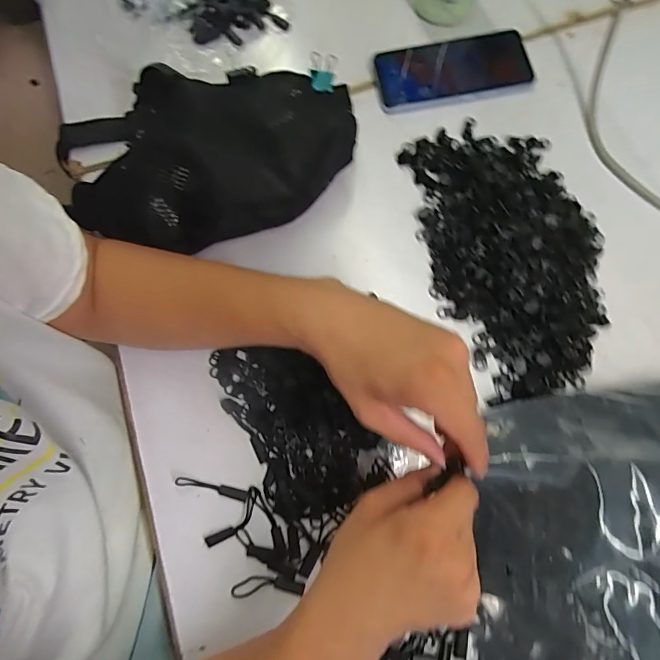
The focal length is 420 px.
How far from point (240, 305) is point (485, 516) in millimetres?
243

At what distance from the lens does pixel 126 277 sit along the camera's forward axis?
0.318m

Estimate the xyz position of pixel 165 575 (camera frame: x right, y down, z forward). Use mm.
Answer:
(-132, 197, 340)

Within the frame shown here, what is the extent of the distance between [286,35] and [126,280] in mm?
356

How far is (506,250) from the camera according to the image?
0.381m

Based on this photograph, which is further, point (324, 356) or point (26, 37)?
point (26, 37)

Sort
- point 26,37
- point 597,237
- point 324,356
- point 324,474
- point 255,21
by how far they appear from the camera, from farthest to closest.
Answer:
1. point 26,37
2. point 255,21
3. point 597,237
4. point 324,474
5. point 324,356

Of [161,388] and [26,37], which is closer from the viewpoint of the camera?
[161,388]

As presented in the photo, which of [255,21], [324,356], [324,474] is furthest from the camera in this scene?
[255,21]

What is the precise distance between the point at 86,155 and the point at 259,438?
34.1 centimetres

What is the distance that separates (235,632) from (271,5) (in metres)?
0.621

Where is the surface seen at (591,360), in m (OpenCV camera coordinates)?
(0.230, 0.027, 0.373)

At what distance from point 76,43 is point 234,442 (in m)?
0.463

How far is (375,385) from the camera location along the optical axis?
9.07 inches

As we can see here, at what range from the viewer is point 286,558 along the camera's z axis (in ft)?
1.099

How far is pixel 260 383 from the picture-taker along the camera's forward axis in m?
0.370

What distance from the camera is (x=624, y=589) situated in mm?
258

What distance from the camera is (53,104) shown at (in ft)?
4.880

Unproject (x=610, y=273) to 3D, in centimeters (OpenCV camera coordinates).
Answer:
(26.1, -5.2, 39.4)

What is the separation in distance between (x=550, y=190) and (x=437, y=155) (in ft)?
0.377

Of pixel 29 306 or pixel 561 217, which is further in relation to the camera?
pixel 561 217

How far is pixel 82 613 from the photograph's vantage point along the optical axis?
347 millimetres

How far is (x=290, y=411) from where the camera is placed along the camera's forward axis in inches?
14.17
